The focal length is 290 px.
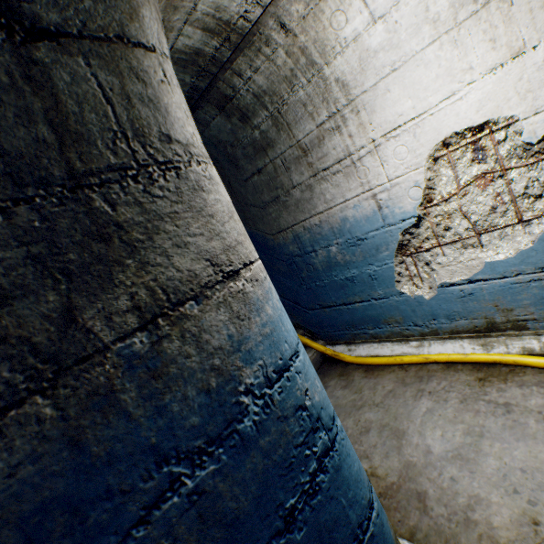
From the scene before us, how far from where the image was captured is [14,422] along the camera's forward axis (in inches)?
19.7

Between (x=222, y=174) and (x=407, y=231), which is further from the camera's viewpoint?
(x=222, y=174)

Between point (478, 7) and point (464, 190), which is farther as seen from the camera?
point (464, 190)

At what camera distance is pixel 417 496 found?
1.60 metres

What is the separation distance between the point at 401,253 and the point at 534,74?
4.39 feet

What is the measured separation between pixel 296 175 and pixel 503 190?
5.38ft

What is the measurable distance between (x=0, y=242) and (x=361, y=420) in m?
2.47

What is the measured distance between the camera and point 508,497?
1.39 metres

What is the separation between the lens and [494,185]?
6.26 feet

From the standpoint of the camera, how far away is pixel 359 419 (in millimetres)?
2327

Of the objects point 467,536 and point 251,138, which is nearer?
point 467,536

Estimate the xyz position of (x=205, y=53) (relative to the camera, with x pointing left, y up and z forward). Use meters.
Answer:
(0.49, 1.62, 2.20)

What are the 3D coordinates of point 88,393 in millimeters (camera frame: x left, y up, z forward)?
(354, -235, 576)

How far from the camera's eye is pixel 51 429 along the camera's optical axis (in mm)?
529

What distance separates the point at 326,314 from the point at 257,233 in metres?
1.24

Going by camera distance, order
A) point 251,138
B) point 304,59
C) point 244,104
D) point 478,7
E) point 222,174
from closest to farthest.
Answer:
point 478,7 < point 304,59 < point 244,104 < point 251,138 < point 222,174

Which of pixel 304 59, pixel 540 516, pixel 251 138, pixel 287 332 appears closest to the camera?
pixel 287 332

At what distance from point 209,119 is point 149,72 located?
88.2 inches

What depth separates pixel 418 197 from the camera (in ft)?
7.29

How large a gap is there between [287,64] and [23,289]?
7.96 ft

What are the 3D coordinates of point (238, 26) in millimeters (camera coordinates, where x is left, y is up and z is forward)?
(226, 1685, 2029)

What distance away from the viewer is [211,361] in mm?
755

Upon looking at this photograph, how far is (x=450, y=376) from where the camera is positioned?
2.30m
